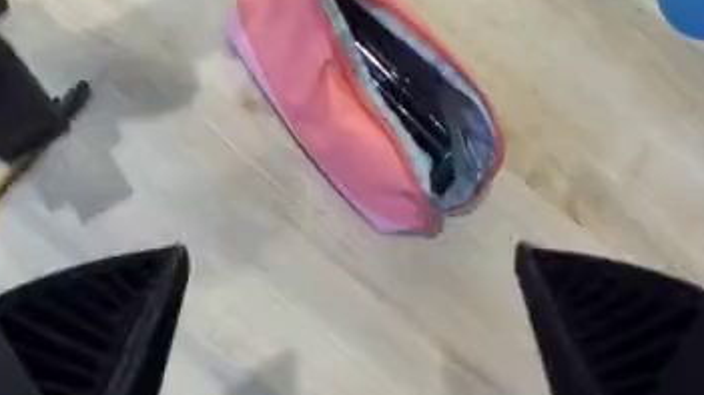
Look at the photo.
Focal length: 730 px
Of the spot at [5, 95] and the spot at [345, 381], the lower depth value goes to the spot at [5, 95].
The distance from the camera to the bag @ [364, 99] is 47 cm.
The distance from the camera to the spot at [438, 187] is 51 cm.
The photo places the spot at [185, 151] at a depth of 53 cm.
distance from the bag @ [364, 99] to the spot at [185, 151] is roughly 14 cm
